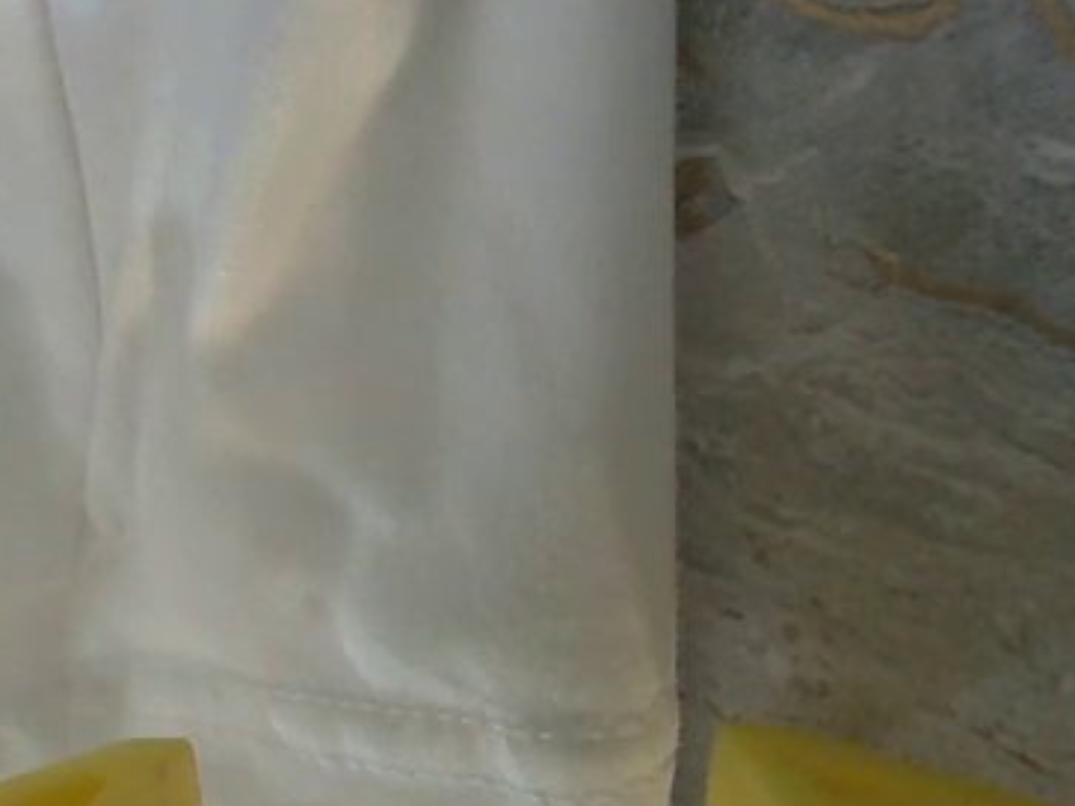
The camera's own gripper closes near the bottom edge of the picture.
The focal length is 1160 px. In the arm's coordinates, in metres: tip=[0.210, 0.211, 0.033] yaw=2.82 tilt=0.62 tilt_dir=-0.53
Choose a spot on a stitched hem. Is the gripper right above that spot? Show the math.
Stitched hem: at (469, 748)
Going straight down, the gripper lands at: (506, 735)
Offset right in the image ≈ -0.004 m
Offset up in the image ≈ -0.003 m
Image right, in the arm's axes = (cos(yaw), sin(yaw)) = (cos(2.82), sin(2.82)) = (-0.949, 0.316)
Image up, in the arm's axes = (-sin(yaw), cos(yaw)) = (-0.316, -0.949)
Move = offset right × image right + offset up × image up = -0.004 × (-0.949, 0.316) + (-0.003) × (-0.316, -0.949) = (0.005, 0.002) m
Goal = tip + move = (0.210, 0.211) + (0.005, 0.002) = (0.215, 0.213) m
Distance to move = √(0.005² + 0.002²) = 0.005 m
Lined up (within 0.02 m)? 0.005 < 0.02, so yes
